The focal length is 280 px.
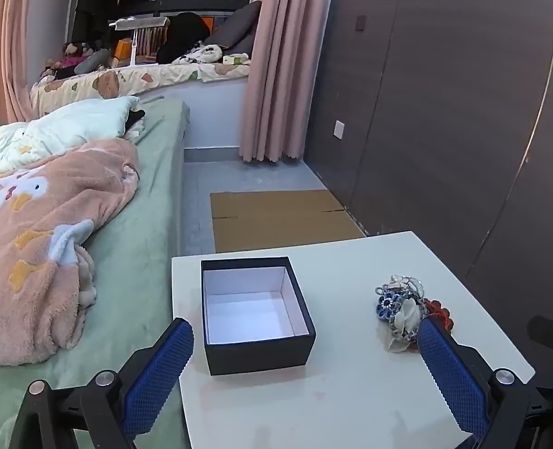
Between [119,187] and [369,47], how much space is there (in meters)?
1.249

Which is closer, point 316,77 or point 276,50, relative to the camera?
point 276,50

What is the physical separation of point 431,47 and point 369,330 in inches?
39.79

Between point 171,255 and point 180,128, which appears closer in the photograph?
point 171,255

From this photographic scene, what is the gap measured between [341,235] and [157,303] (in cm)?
105.2

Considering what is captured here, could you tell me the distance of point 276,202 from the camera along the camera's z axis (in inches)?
58.24

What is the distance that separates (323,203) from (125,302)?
129.9 centimetres

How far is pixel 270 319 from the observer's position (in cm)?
32.8

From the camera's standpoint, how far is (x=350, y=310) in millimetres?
353

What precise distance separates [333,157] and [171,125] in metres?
0.929

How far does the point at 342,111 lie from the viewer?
1423 mm

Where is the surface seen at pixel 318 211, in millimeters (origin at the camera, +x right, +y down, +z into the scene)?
(215, -67, 1440)

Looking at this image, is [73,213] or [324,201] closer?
[73,213]

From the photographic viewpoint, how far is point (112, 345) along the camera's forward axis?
0.870ft

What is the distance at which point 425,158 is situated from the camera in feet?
2.937

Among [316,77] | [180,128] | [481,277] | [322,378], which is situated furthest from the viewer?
[316,77]

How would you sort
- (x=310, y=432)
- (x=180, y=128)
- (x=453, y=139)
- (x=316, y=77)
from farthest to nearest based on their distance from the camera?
(x=316, y=77) → (x=180, y=128) → (x=453, y=139) → (x=310, y=432)

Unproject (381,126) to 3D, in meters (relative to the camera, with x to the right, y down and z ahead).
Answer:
(0.453, -0.437, 1.124)

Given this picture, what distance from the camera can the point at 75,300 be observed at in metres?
0.272

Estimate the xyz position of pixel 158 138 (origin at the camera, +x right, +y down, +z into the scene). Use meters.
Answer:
(-0.404, -0.294, 0.866)

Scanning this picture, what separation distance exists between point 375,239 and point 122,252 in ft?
1.440

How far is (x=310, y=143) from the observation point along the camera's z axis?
1.872m

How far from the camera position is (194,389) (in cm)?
24.1
